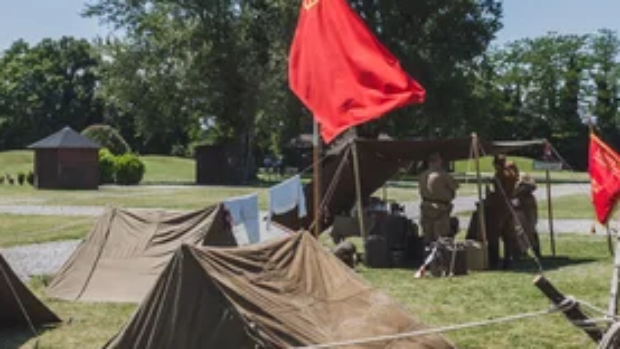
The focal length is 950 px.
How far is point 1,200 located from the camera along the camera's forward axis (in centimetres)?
3489

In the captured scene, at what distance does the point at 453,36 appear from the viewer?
51.1 meters

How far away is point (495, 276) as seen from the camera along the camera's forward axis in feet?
51.9

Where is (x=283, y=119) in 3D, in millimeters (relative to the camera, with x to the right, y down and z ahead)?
(-1357, -2786, 47979)

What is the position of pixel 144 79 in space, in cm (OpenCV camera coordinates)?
(-839, -483, 4802)

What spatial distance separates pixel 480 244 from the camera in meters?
16.8

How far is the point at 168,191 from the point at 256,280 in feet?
111

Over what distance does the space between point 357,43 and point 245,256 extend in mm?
5015

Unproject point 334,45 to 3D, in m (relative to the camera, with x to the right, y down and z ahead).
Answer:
(0.33, -1.74, 12.78)

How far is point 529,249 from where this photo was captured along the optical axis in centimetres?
1687

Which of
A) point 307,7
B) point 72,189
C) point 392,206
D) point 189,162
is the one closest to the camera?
point 307,7

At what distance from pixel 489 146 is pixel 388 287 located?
3.78 m

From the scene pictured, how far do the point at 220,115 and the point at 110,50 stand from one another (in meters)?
6.58

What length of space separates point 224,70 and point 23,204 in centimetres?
1676

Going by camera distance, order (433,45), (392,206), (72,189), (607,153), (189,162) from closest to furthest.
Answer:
1. (607,153)
2. (392,206)
3. (72,189)
4. (433,45)
5. (189,162)

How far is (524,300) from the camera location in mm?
13101

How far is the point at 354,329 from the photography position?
8.00 metres

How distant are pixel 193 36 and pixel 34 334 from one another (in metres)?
36.7

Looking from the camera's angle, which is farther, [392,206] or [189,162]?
[189,162]

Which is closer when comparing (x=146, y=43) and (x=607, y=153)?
(x=607, y=153)

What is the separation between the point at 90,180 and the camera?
42.9 meters

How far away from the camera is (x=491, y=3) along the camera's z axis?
2138 inches

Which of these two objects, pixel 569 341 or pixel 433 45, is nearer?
pixel 569 341
